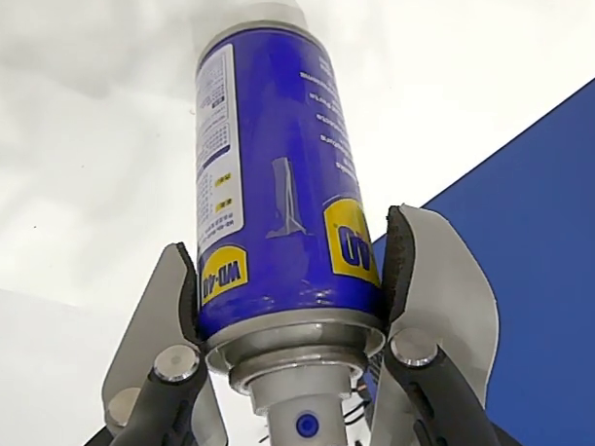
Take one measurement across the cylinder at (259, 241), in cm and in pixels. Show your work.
Physical size ≈ 4.0 cm
Edges: (198, 251), (366, 225)
Apparent size = √((366 − 198)² + (251 − 225)²) = 170 px
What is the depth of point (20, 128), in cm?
15.1
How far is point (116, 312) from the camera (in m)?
0.24
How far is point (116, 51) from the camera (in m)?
0.14
